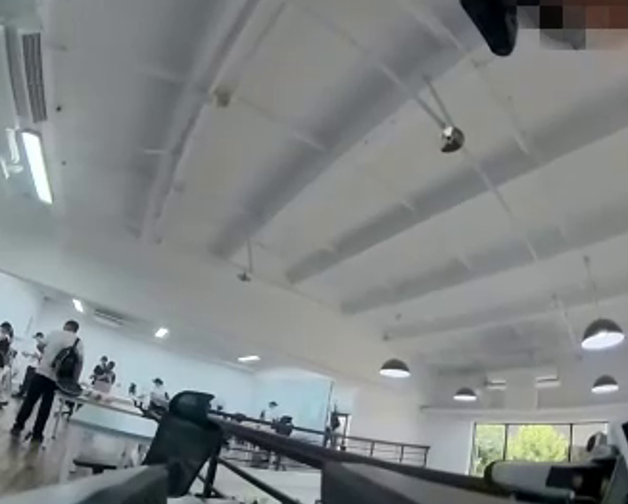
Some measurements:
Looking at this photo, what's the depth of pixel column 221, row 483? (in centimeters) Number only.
311.6
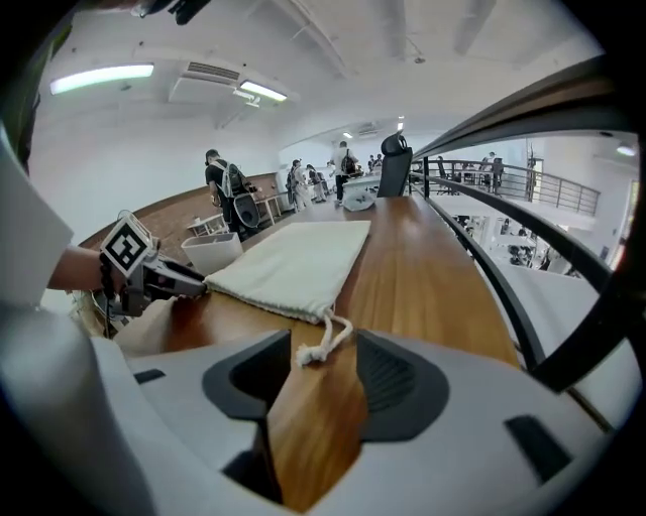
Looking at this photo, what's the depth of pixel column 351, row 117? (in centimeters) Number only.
284.3
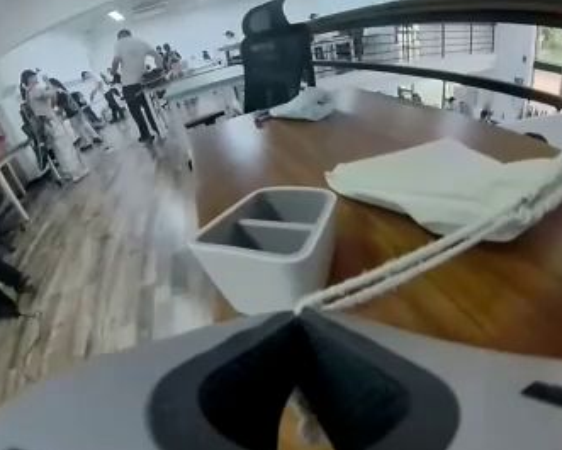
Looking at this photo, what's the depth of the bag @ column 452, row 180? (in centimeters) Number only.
28.0
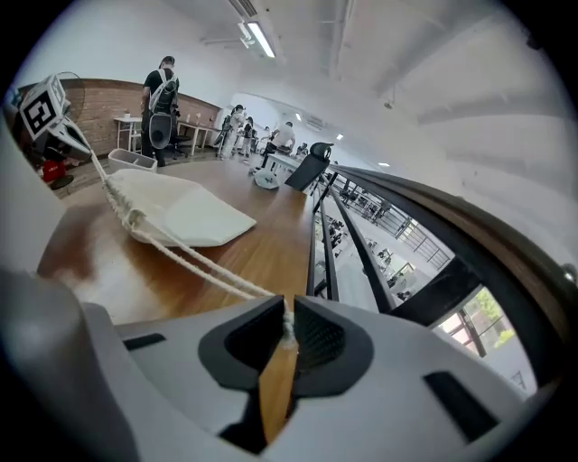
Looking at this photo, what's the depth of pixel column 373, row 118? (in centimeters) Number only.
265.9
